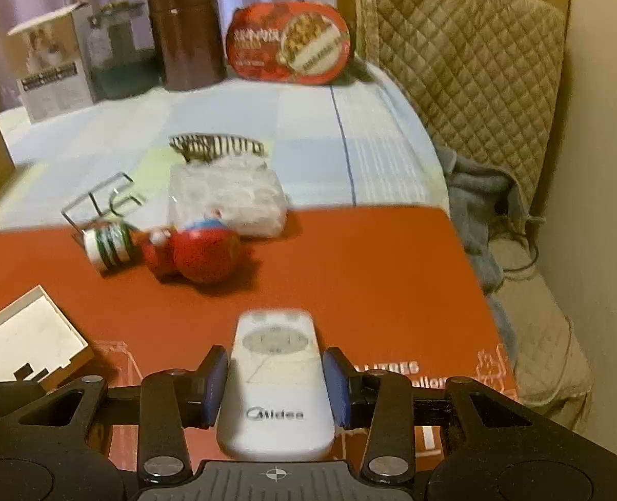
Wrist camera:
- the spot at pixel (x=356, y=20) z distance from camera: 57.8 cm
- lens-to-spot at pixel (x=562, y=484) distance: 4.5 cm
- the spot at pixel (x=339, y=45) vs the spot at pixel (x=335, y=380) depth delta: 37.7 cm
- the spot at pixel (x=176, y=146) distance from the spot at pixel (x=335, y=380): 35.8 cm
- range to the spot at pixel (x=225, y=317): 23.2 cm
